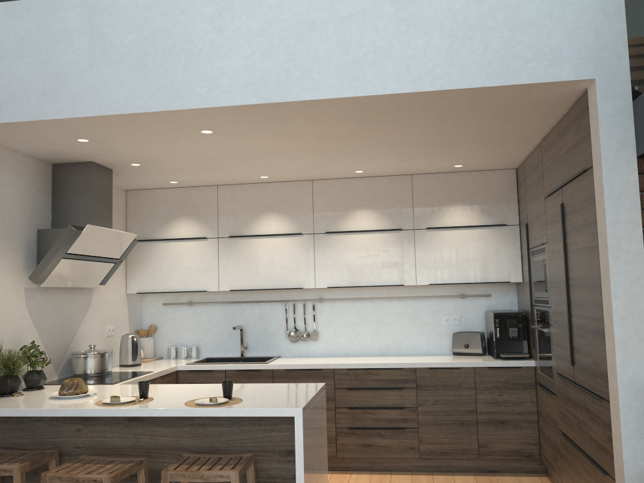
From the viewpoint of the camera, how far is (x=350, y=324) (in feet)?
17.2

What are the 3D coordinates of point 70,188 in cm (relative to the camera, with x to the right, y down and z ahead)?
(-180, -38, 419)

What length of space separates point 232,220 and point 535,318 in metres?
2.64

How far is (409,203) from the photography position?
4.95 m

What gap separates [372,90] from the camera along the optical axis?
2.94 m

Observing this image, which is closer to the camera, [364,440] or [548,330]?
[548,330]

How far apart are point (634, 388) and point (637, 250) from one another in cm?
63

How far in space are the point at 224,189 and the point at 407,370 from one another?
2.22m

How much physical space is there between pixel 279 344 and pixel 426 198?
1.87 m

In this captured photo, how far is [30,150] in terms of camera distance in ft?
12.6

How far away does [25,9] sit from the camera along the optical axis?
328cm

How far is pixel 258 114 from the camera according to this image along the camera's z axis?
3.21 m

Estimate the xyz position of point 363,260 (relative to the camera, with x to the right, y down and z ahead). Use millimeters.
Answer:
(353, 160, 4962)

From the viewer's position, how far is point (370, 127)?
352 centimetres

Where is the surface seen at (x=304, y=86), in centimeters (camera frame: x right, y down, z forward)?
(-9, -80, 300)

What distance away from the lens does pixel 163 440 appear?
3180 mm

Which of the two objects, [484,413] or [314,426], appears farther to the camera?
[484,413]

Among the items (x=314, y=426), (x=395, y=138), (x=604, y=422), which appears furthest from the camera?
(x=395, y=138)

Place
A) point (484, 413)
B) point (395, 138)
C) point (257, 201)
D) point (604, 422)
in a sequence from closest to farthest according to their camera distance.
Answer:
point (604, 422) < point (395, 138) < point (484, 413) < point (257, 201)

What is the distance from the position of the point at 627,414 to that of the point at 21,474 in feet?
9.56

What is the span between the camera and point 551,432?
158 inches

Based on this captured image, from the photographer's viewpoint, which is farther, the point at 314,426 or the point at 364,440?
the point at 364,440

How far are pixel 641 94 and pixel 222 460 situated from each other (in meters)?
2.70
